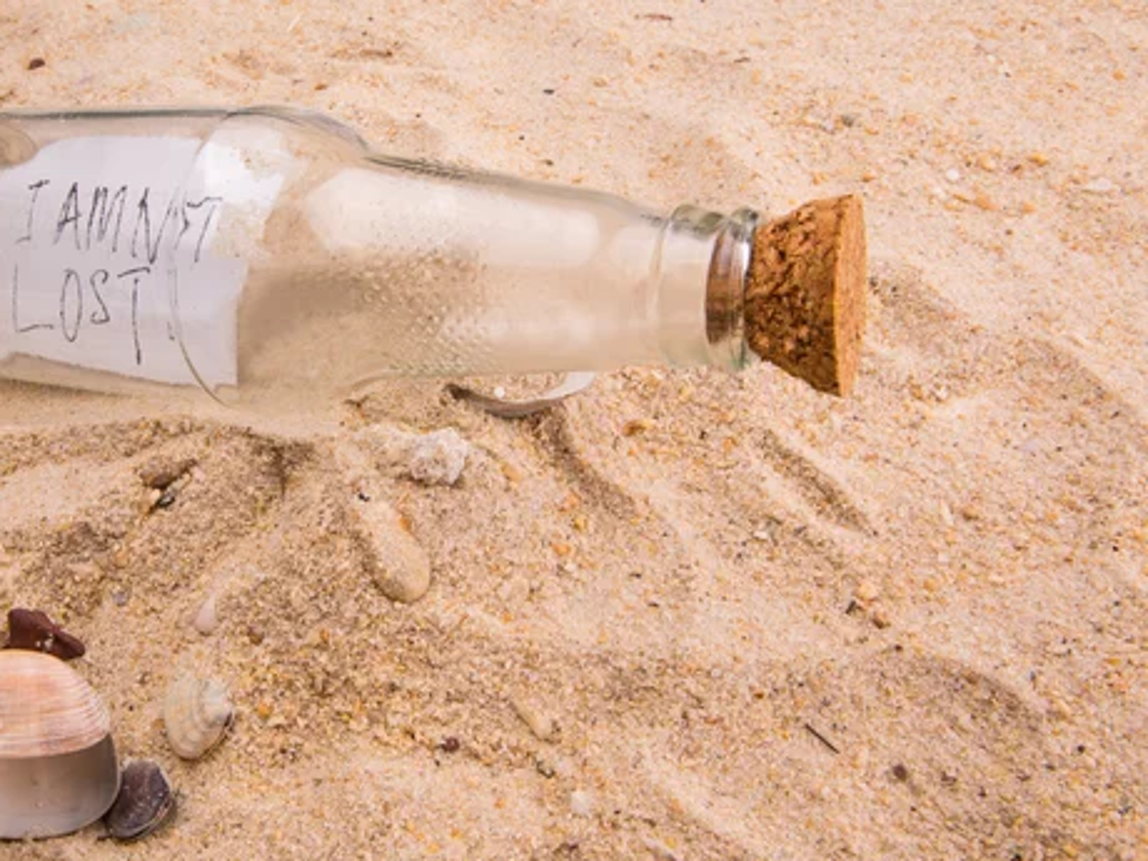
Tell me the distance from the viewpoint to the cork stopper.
Approx. 35.6 centimetres.
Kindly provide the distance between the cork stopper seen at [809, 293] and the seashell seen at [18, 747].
Approx. 17.8 centimetres.
